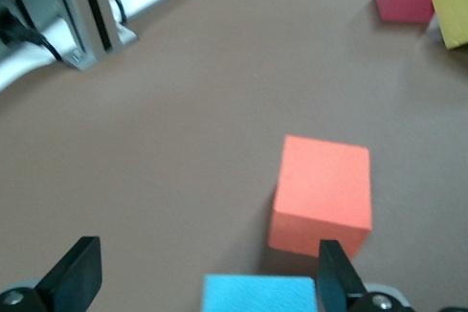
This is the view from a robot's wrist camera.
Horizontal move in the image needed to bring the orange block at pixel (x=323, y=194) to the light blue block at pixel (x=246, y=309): left.
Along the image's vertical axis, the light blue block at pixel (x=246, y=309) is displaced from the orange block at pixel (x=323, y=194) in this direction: down.
